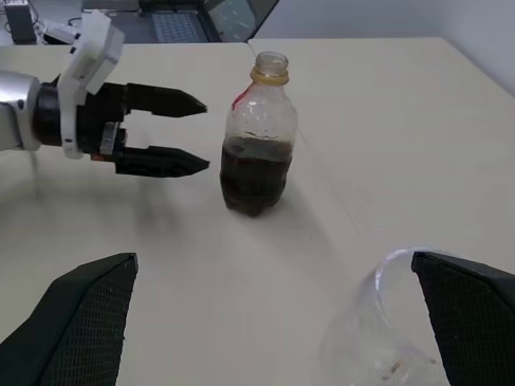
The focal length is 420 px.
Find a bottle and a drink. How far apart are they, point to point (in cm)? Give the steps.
Bottle: pixel (261, 130), depth: about 36.2 cm
Drink: pixel (256, 164), depth: about 38.2 cm
Gap in the image plane: about 2.7 cm
Depth gap = 38.2 - 36.2 = 2.0 cm
Straight-line distance = sqrt(gap in the image plane^2 + depth gap^2) = sqrt(2.7^2 + 2.0^2) = 3.4 cm
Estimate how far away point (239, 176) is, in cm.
39.2
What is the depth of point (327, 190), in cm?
47.2
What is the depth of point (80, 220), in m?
0.41
